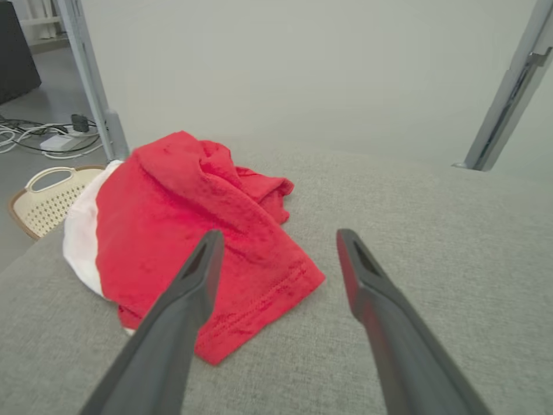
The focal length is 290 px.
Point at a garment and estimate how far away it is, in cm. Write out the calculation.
Pixel: (177, 194)
Opposite edges: (115, 302), (282, 177)
Size in pixels = √((282 − 115)² + (302 − 177)²) = 209 px
True size ≈ 16.5 cm
Distance = focal length × true size ÷ size in pixels = 290 × 16.5 ÷ 209 = 22.9 cm
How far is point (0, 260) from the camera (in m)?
0.707
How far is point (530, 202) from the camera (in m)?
0.323
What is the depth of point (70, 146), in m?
1.186
